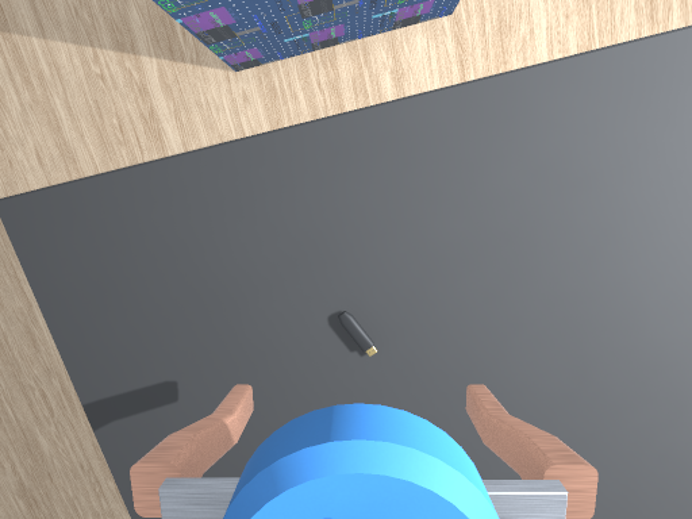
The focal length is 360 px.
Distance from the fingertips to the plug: 11.4 cm.
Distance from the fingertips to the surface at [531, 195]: 20.0 cm.
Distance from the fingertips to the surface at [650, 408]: 28.9 cm.
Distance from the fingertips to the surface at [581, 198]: 22.4 cm.
